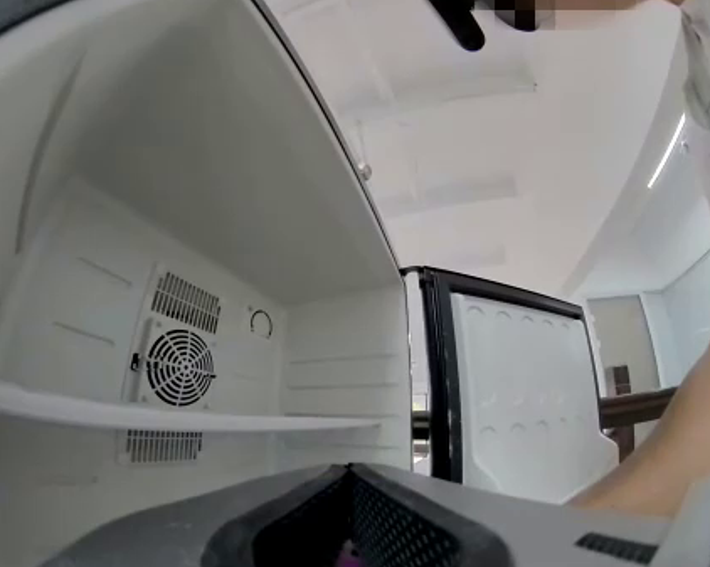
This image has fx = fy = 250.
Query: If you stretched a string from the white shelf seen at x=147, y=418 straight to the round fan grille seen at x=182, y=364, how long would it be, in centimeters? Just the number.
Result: 19.6
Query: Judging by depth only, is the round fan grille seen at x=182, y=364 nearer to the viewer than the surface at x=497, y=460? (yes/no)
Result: Yes
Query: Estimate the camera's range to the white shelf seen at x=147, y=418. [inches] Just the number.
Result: 2.4
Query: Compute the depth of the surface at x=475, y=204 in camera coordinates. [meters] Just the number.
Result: 2.684
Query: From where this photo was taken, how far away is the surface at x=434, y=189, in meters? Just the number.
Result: 2.565
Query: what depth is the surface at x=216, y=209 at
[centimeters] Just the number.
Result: 23.4
